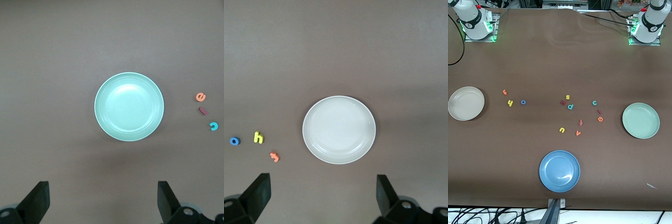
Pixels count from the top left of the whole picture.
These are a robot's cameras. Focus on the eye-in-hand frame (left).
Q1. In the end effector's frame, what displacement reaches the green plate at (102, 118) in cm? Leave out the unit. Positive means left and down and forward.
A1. [+2.7, -2.1, +37.8]

